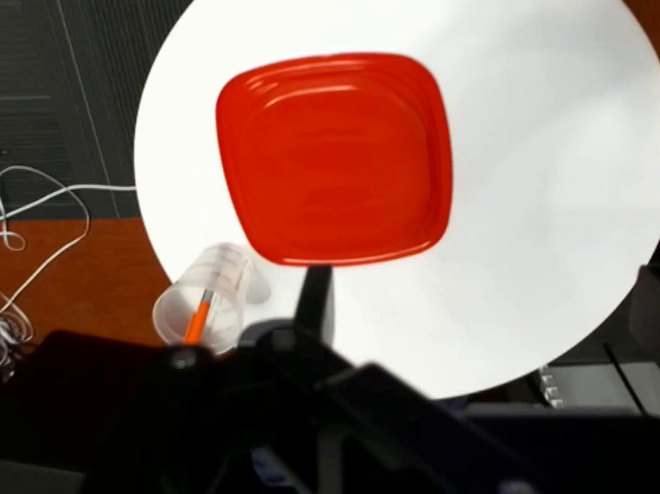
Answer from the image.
depth of the translucent cup
Answer in mm. Number only.
597
In this image, is the red plate narrower than 170 mm?
No
